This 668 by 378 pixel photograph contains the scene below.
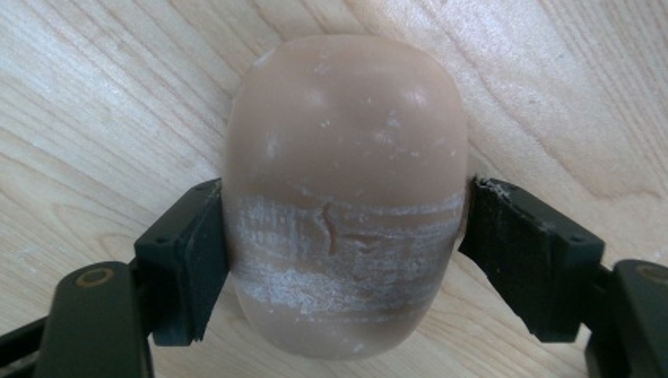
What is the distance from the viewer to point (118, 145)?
0.320 feet

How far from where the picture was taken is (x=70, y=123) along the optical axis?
0.095 metres

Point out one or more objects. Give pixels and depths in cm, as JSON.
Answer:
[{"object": "wooden table", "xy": [95, 95], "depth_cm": 9.1}]

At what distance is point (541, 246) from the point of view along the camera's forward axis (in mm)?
67

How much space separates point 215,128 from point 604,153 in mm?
108

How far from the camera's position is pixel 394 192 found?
0.070 meters

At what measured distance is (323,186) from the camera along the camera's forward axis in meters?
0.069

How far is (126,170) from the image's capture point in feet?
0.331

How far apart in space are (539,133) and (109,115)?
0.387 feet

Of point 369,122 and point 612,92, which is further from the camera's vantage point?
point 612,92

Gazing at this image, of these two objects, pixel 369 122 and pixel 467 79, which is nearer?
pixel 369 122

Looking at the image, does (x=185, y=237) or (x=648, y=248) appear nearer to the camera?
(x=185, y=237)

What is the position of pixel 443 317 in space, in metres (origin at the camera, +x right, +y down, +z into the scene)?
(0.040, 0.047, 0.124)

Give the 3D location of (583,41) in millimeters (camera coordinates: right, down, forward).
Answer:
(61, -36, 82)

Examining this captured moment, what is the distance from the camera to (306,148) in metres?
0.067

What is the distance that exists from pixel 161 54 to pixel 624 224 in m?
0.142

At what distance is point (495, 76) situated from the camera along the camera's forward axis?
86 mm
